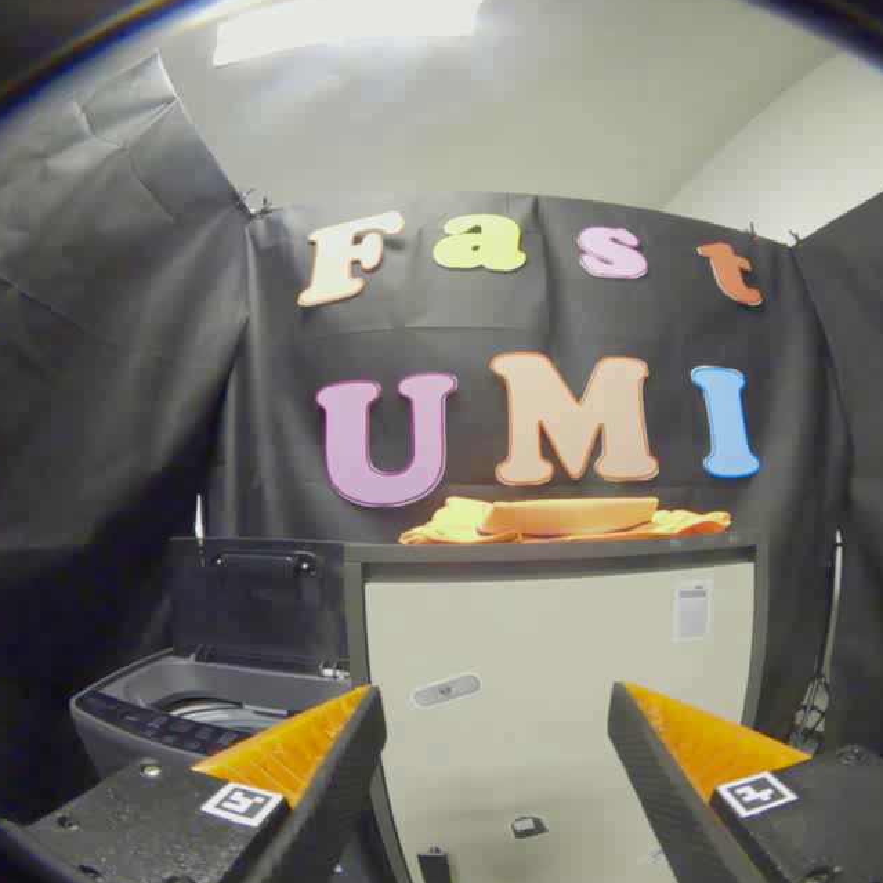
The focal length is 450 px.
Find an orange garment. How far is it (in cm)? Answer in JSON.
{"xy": [557, 521], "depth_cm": 37.2}
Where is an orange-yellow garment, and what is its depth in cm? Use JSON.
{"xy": [453, 528], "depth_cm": 39.5}
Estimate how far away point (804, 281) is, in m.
0.956
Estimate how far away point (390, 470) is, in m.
0.890
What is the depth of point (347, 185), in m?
1.049
